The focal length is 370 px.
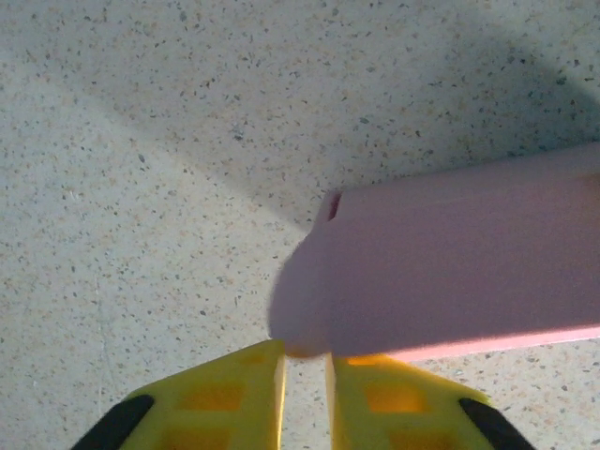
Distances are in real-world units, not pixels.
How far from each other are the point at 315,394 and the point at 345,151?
0.155 meters

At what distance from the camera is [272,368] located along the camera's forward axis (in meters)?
0.075

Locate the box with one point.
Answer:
(459, 272)

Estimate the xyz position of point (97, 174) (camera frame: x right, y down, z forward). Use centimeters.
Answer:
(-13.0, -3.2, 23.2)

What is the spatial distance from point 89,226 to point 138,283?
0.050 meters

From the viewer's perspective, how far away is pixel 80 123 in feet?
0.748

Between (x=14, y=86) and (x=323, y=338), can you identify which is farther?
(x=14, y=86)

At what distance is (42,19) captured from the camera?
21.9cm

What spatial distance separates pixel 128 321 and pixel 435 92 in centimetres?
24.0

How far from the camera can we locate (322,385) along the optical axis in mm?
233

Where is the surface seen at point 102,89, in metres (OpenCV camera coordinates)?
(-0.121, -0.083, 0.221)

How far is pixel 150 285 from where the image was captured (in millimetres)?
241

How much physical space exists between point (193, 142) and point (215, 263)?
75mm

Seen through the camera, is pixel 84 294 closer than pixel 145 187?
No

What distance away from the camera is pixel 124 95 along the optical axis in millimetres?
219

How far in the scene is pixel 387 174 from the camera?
0.202m

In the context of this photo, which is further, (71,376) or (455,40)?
(71,376)

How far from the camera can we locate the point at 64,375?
0.269 m
